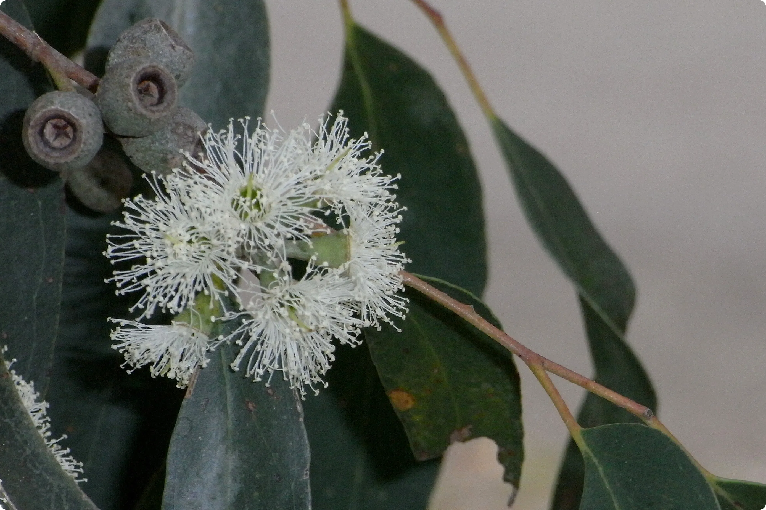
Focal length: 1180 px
Input: Looking at this photo, what's the depth of the reddish brown branch at x=525, y=351 (cm)? Tell me briefly.
Output: Around 16.1 centimetres.
Input: Looking at this photo, what's the depth of the fluffy flower cluster at x=268, y=239 (cm)? Tell me briefly.
Output: Around 15.3 centimetres.
Input: Looking at this photo, what's the depth of the gum nut at x=154, y=48 (cm)? Tell me briefly.
Output: Around 15.1 centimetres.
Input: Looking at this photo, what's the depth of the green stem segment at x=557, y=400 (cm)? Tell me briefly.
Output: Around 16.4 centimetres.
Input: Looking at this photo, what's the depth of the leaf with chewed edge at x=450, y=378 (cm)? Tell me briefly.
Output: Around 18.0 centimetres.
